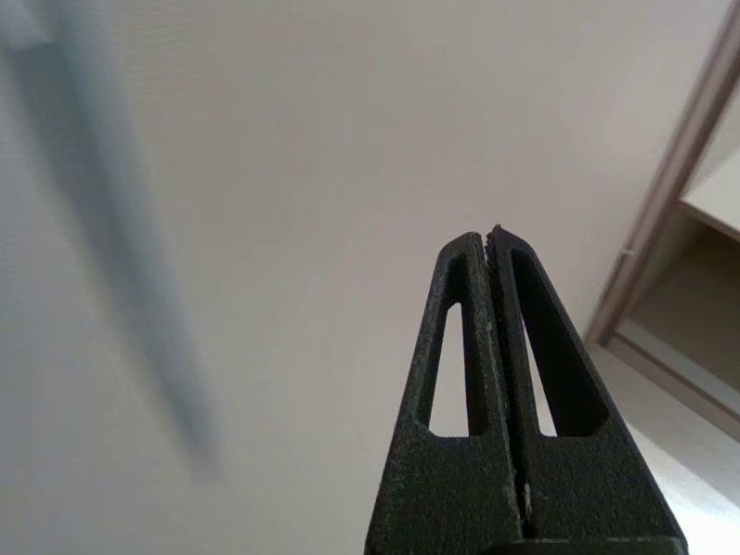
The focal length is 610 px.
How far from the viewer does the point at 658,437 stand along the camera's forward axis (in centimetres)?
109.3

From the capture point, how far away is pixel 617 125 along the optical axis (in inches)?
24.14

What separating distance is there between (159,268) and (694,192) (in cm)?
92.6

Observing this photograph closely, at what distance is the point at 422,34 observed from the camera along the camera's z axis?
12.22 inches

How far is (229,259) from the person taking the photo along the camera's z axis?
0.298m

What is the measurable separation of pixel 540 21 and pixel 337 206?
7.45 inches

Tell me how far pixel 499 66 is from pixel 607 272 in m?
0.693

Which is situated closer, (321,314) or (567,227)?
(321,314)

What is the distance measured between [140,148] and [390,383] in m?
0.345

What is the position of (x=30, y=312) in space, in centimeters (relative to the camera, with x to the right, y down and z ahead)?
(-12.6, 1.3, 23.7)

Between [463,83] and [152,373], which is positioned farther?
[463,83]

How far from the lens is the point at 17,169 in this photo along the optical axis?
20.5 centimetres

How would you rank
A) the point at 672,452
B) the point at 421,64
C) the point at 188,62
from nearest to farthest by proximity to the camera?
the point at 188,62 < the point at 421,64 < the point at 672,452

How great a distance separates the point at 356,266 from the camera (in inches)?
15.11

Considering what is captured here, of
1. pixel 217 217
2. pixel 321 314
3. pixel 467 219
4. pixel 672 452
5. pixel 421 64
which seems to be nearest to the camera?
pixel 217 217

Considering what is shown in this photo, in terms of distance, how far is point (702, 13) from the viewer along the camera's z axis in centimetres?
61.9

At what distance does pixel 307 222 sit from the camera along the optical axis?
32.4cm

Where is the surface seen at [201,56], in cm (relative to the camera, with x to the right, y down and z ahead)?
(-6.1, -8.1, 22.8)

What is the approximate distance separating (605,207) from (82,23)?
2.230 feet

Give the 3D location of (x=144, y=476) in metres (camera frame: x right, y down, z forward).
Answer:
(-0.122, 0.109, 0.342)

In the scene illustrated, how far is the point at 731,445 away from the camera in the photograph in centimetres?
106.3

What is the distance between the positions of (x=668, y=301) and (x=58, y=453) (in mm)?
1223

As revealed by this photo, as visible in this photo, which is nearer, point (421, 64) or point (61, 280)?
point (61, 280)
